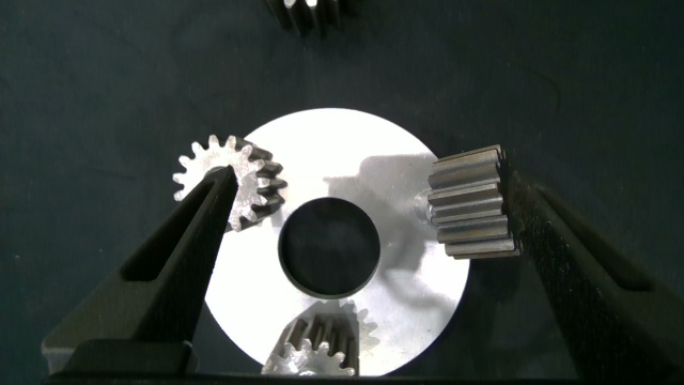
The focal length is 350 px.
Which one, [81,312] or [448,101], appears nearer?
[81,312]

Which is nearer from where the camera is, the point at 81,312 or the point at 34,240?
the point at 81,312

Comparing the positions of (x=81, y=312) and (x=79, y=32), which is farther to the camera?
(x=79, y=32)

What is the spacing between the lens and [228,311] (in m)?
0.176

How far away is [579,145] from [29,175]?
288 mm

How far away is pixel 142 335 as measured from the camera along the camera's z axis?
65 mm

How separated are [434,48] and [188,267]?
0.151 metres

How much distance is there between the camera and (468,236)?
13.4 cm

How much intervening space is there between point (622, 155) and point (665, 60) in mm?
50

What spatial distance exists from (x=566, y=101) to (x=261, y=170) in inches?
5.97

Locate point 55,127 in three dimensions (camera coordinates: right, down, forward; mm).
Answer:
(-154, -34, 184)

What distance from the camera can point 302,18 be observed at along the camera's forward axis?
0.165 metres

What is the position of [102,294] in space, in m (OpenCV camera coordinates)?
(-0.050, 0.021, 0.071)

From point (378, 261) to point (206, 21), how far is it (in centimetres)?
15.1

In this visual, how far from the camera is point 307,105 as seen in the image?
0.177m

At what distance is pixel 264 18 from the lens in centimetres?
17.7

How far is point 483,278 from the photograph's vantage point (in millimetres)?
174

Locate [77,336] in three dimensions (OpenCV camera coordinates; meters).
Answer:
(-0.049, 0.027, 0.063)

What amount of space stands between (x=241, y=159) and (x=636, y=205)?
0.191 meters

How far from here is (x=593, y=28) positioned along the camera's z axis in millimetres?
169

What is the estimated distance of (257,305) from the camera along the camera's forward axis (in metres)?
0.175
